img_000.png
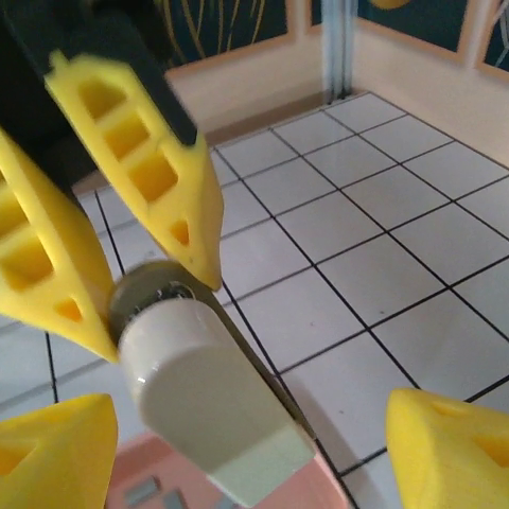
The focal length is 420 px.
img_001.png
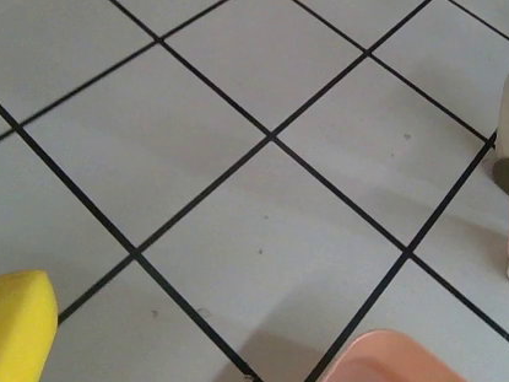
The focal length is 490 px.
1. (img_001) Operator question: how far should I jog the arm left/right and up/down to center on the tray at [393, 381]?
0.047 m right and 0.131 m down in the gripper's own frame.
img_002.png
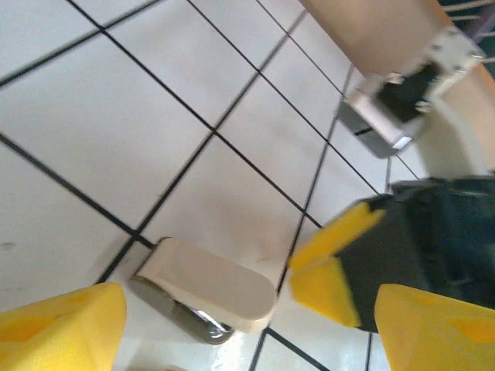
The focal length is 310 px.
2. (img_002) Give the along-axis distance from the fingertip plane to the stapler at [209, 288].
Approximately 0.032 m.
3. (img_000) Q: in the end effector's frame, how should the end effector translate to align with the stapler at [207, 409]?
Move the gripper 0.008 m left and 0.010 m up.
